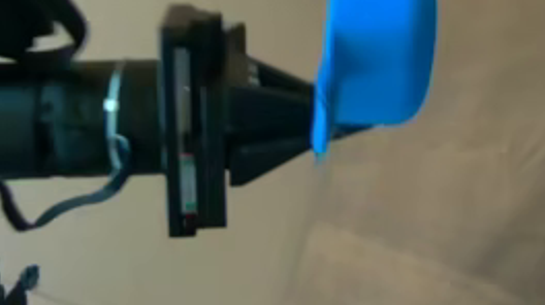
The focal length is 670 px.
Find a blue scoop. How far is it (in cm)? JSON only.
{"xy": [374, 73], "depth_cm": 28.3}
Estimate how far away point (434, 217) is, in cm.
65.7
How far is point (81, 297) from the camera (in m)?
0.883
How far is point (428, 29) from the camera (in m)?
0.289
